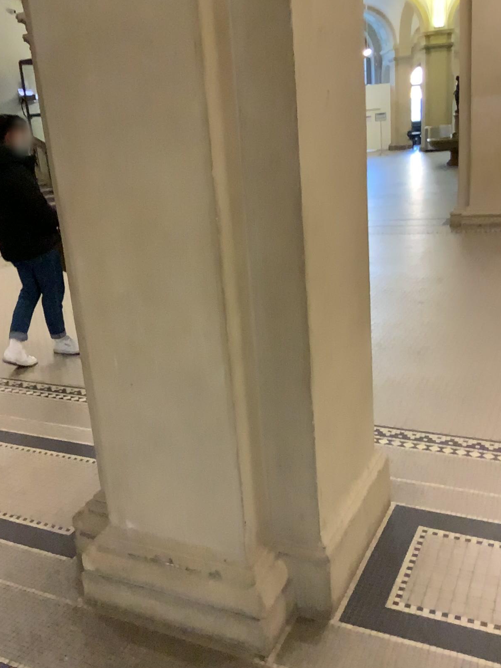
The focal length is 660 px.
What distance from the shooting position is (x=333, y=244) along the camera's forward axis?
2.12 meters

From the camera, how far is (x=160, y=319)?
6.49 feet

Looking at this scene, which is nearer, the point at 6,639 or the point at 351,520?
the point at 6,639

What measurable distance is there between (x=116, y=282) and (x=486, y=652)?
1554mm

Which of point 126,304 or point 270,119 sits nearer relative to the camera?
point 270,119

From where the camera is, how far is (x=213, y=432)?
202 cm

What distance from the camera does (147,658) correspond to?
2.06 m

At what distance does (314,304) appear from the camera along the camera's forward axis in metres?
2.01

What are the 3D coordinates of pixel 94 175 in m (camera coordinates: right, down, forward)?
(-0.45, -0.46, 1.92)

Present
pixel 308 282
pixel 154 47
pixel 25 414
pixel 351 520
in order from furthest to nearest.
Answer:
1. pixel 25 414
2. pixel 351 520
3. pixel 308 282
4. pixel 154 47

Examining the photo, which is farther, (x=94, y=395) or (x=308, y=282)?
(x=94, y=395)

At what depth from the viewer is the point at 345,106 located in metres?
2.16

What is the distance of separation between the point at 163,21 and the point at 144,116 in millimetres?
242

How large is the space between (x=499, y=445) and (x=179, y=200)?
2.11 m

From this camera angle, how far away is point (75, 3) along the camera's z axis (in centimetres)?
177

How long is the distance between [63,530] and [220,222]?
5.35 feet

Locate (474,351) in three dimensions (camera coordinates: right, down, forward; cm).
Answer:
(148, 11, 442)

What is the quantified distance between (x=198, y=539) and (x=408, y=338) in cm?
291

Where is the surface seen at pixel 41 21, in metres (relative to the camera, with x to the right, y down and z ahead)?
(-0.59, -0.88, 1.84)

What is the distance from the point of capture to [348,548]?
2.37 meters

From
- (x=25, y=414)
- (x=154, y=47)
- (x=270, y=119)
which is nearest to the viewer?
(x=154, y=47)

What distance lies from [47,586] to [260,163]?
5.56ft

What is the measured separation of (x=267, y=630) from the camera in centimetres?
207
